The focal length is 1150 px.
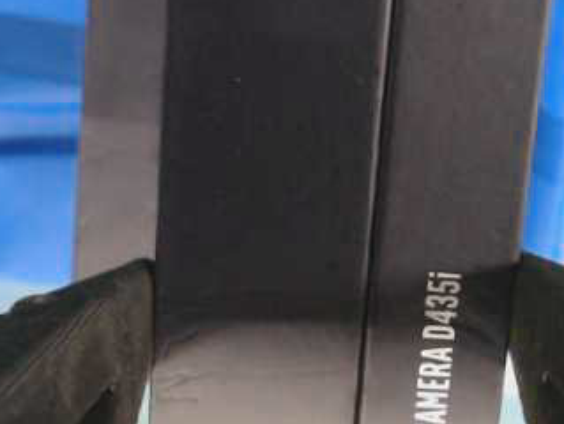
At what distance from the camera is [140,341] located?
0.14m

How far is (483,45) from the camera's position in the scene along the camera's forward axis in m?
0.14

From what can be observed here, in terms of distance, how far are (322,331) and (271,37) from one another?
0.130 feet

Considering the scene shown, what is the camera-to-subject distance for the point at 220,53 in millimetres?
142

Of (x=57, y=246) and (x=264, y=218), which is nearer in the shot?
(x=264, y=218)

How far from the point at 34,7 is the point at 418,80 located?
394 mm

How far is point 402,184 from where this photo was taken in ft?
0.49

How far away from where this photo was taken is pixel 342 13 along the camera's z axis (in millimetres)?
142

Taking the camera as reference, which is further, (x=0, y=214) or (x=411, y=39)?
(x=0, y=214)

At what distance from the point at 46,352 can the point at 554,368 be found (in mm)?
55

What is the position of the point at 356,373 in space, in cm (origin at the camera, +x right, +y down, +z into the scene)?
(1.0, 2.2, 15.6)

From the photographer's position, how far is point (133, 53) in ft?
1.21

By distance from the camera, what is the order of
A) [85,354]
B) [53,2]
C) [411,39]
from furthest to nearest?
[53,2], [411,39], [85,354]

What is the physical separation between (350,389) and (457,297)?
19 mm

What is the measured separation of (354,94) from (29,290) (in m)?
0.42

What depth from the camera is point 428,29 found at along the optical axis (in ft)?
0.47

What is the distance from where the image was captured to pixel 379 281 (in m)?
0.15

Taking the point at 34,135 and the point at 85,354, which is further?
the point at 34,135

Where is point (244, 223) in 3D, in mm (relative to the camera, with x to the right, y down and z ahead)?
(-5, 1, 147)

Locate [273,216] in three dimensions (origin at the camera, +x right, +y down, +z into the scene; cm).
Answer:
(-0.1, 0.1, 14.8)

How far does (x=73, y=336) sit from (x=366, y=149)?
0.05 meters

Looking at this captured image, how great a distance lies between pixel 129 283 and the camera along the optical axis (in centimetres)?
13.9

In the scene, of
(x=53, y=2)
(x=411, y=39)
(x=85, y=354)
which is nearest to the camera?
(x=85, y=354)
